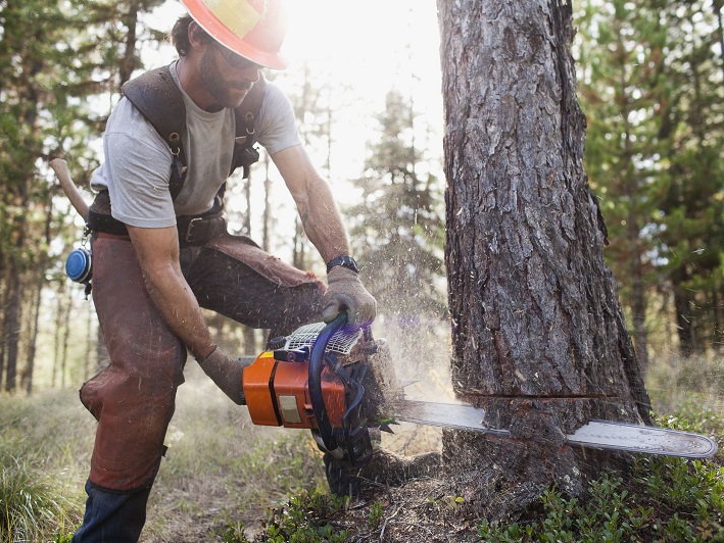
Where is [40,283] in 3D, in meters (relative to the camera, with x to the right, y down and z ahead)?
(-7.83, 0.29, 12.36)

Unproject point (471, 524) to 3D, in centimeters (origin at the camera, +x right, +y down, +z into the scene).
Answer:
(44, 102, 206)

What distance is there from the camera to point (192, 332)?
7.93ft

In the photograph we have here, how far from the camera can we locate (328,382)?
2.11 metres

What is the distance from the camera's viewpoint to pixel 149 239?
234 centimetres

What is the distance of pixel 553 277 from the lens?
7.17ft

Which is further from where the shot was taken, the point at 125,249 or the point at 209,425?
the point at 209,425

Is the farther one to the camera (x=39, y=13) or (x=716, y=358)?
(x=39, y=13)

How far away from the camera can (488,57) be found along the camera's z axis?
237 cm

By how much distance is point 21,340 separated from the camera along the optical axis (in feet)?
50.7

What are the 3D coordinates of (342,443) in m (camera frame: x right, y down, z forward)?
(-0.08, 0.73, 2.16)

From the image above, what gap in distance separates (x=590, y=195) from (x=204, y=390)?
6603 mm

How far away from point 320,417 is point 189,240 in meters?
1.42

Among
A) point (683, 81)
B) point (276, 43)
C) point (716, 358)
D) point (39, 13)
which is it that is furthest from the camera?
point (683, 81)

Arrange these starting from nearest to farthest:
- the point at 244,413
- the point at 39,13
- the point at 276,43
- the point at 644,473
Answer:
the point at 644,473
the point at 276,43
the point at 244,413
the point at 39,13

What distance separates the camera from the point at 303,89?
12819 mm

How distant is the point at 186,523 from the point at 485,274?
2.30 m

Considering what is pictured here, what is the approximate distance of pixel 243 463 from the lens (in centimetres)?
365

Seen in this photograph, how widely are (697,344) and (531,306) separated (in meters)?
2.81

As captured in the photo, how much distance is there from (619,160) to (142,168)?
972cm

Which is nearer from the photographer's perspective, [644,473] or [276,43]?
[644,473]

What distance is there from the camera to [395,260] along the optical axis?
6.36 m

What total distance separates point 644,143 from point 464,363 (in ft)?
30.6
